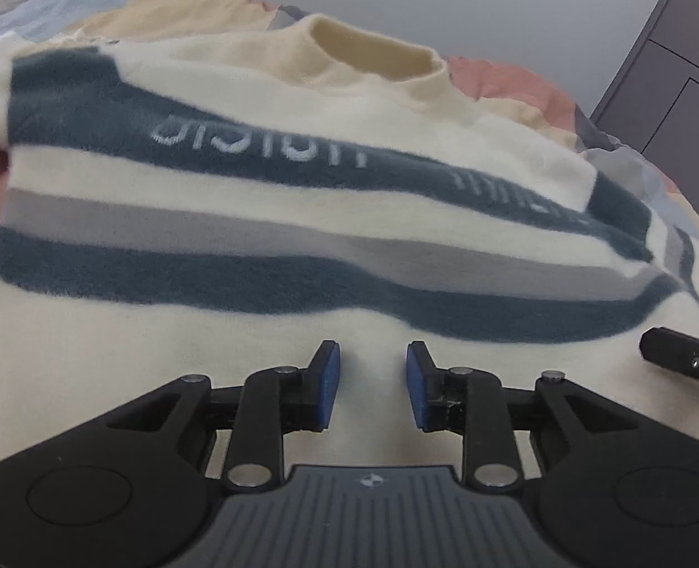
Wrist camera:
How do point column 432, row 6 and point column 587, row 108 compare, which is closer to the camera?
Point column 432, row 6 is in front.
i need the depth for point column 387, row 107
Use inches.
Looks like 14.3 inches.
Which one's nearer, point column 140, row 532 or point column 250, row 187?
Pretty sure it's point column 140, row 532.
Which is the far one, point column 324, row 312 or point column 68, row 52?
That would be point column 68, row 52.
